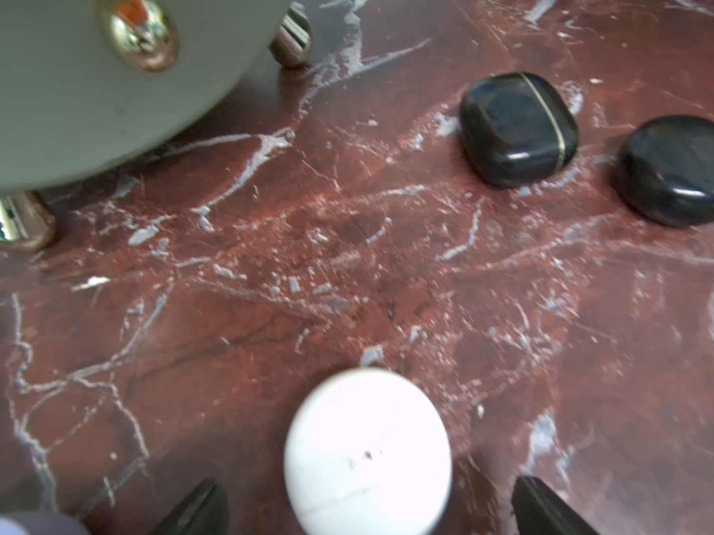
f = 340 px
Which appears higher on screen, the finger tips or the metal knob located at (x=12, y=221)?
The metal knob located at (x=12, y=221).
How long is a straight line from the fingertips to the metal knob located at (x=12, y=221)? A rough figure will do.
168 millimeters.
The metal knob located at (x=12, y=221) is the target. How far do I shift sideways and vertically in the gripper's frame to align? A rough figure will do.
143 millimeters left and 53 millimeters up.
